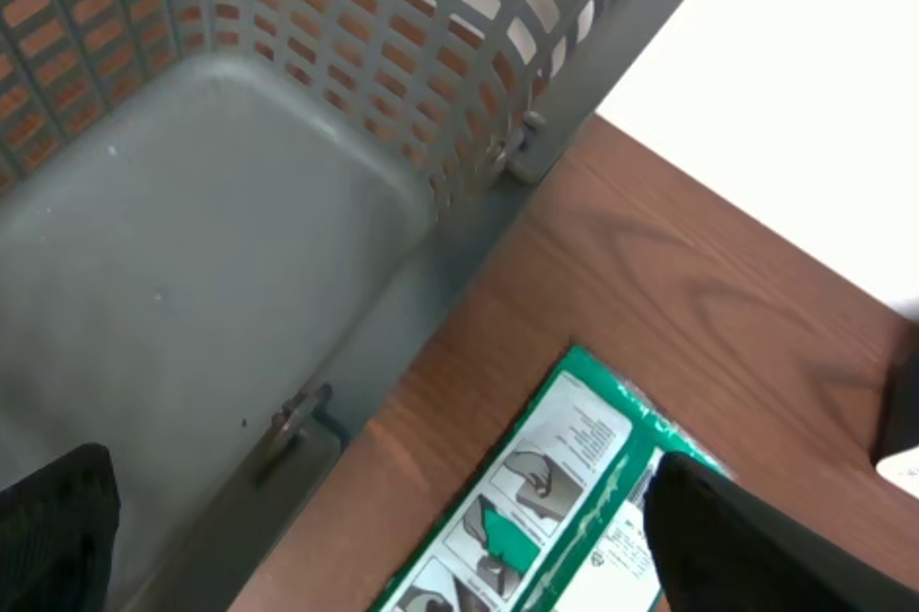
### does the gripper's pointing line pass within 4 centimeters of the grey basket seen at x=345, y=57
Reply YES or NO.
YES

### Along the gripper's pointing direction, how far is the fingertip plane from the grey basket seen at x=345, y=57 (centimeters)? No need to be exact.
Looks like 38 centimeters.

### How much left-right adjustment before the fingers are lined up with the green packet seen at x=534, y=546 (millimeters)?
92 millimeters right, roughly.

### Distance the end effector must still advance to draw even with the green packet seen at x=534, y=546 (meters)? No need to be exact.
0.20 meters more.

